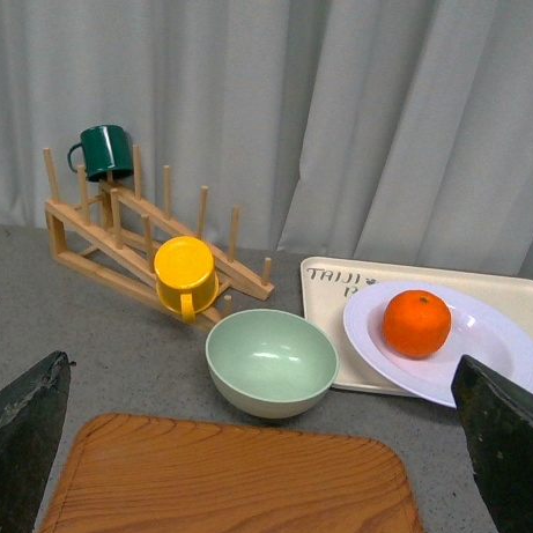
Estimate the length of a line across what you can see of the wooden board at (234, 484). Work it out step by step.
Physical span ≈ 30.4 cm
Edge pixels: (58, 484), (407, 484)
Apparent span = 407 - 58 = 349 px
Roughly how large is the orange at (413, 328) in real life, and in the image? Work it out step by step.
Physical span ≈ 7.6 cm
Edge pixels: (401, 352), (431, 294)
Apparent span = sqrt((431 - 401)^2 + (352 - 294)^2) = 65 px
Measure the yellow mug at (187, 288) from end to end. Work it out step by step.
Physical span ≈ 9.4 cm
Edge pixels: (177, 237), (194, 319)
Apparent span = sqrt((194 - 177)^2 + (319 - 237)^2) = 84 px
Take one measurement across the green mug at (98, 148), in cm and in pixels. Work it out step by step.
Physical span ≈ 7.3 cm
Edge pixels: (96, 127), (101, 177)
Apparent span = sqrt((101 - 96)^2 + (177 - 127)^2) = 50 px
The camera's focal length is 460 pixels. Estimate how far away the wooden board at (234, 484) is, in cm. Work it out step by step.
Depth = focal length * physical span / apparent span = 460 * 30.4 / 349 = 40.1 cm
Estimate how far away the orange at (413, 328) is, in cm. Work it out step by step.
Depth = focal length * physical span / apparent span = 460 * 7.6 / 65 = 53.8 cm
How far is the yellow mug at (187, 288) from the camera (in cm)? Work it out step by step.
Depth = focal length * physical span / apparent span = 460 * 9.4 / 84 = 51.5 cm
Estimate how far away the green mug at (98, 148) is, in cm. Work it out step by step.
Depth = focal length * physical span / apparent span = 460 * 7.3 / 50 = 67.2 cm
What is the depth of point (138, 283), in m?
0.64
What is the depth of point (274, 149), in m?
0.67
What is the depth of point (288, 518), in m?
0.37
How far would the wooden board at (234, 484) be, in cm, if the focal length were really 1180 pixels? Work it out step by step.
Depth = focal length * physical span / apparent span = 1180 * 30.4 / 349 = 102.8 cm
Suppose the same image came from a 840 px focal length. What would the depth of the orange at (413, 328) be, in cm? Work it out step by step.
Depth = focal length * physical span / apparent span = 840 * 7.6 / 65 = 98.2 cm
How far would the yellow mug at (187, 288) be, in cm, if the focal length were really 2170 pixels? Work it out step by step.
Depth = focal length * physical span / apparent span = 2170 * 9.4 / 84 = 242.8 cm
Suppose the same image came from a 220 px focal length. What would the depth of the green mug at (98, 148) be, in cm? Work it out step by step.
Depth = focal length * physical span / apparent span = 220 * 7.3 / 50 = 32.1 cm
